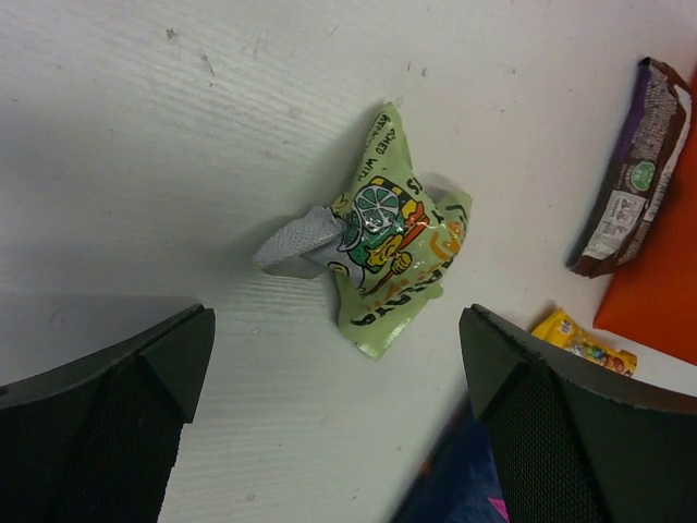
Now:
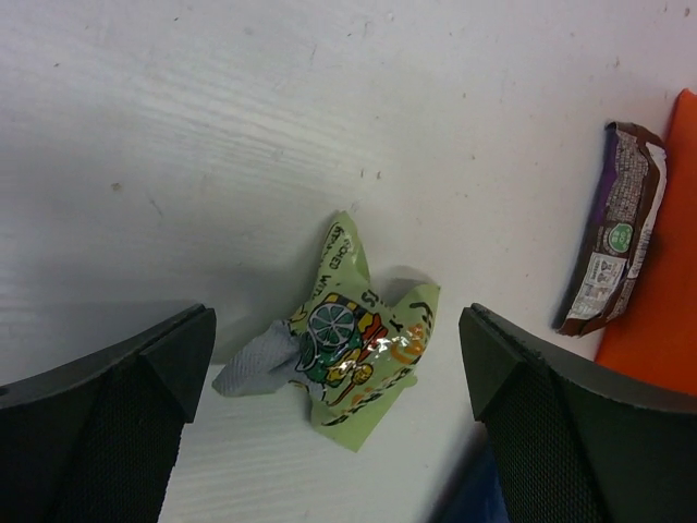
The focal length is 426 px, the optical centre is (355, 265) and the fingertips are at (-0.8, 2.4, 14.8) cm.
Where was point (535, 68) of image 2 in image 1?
out of view
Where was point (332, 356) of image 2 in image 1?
[375, 238]
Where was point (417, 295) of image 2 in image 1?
[454, 199]
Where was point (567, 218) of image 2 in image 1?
[592, 153]
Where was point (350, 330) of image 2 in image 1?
[394, 214]
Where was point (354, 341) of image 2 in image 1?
[397, 227]
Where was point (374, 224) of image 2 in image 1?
[416, 123]
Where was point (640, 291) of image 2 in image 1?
[653, 236]
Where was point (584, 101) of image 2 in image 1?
[621, 32]
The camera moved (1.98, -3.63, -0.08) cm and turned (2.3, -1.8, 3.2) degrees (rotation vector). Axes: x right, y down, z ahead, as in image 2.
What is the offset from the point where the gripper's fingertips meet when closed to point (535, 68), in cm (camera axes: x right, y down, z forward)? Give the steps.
Match in image 1: out of view, so can't triangulate
Depth ≈ 20.4 cm
Right of the camera = (x − centre x) × depth / focal length = (535 − 355) × 20.4 / 426 = 8.6 cm
Down from the camera = (y − centre y) × depth / focal length = (68 − 265) × 20.4 / 426 = -9.4 cm
From the fingertips = (right, down, depth) − fingertips = (8.6, -9.4, 20.4) − (-0.8, 2.4, 14.8) = (9.4, -11.8, 5.6) cm
If I closed now, would that point be between the fingertips? no
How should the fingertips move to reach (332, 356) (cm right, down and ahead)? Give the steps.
Match in image 1: (375, 238)
Lens distortion: small
With the camera's turn undone = (375, 238) rotated by (-2.3, 1.8, -3.2) degrees = (387, 254)
Shift in y = 254 − 356 = -102 px
Pixels from centre = 254 − 265 = -11 px
Depth = (focal length × move down − pixels from centre × move ahead) / shift = (426 × (-3.63) − (-11) × (-0.08)) / (-102) = (-1546.38 − 0.88) / (-102) = -1547.26 / (-102) = 15.2 cm
Right of the camera = (x − centre x) × depth / focal length = (332 − 355) × 15.2 / 426 = -0.8 cm
Down from the camera = (y − centre y) × depth / focal length = (356 − 265) × 15.2 / 426 = 3.2 cm
From the fingertips = (right, down, depth) − fingertips = (-0.8, 3.2, 15.2) − (-0.8, 2.4, 14.8) = (0.0, 0.8, 0.4) cm
If I closed now, would that point be between the fingertips? yes
